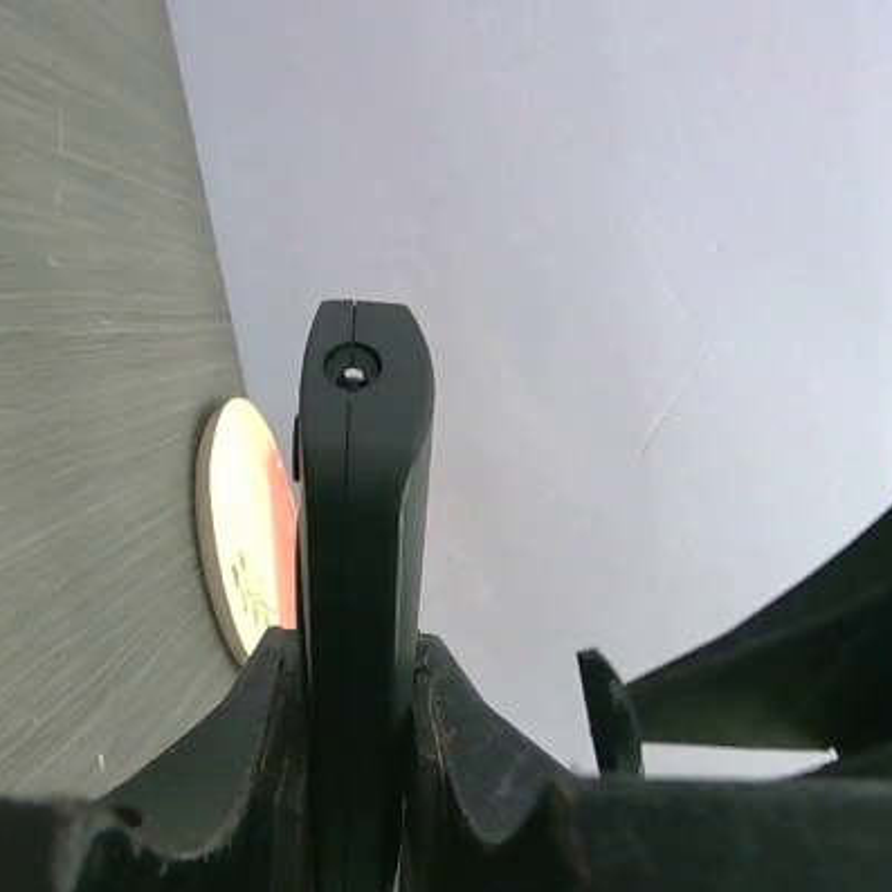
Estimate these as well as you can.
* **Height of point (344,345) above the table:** 18.1cm
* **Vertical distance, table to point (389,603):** 18.1cm
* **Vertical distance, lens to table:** 19.6cm
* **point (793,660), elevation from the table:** 25.9cm
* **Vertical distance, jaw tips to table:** 16.6cm
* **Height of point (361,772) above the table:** 17.3cm
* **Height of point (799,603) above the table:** 26.2cm
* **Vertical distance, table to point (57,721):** 0.0cm
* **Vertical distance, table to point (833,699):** 27.1cm
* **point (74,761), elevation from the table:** 0.0cm
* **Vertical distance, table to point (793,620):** 26.0cm
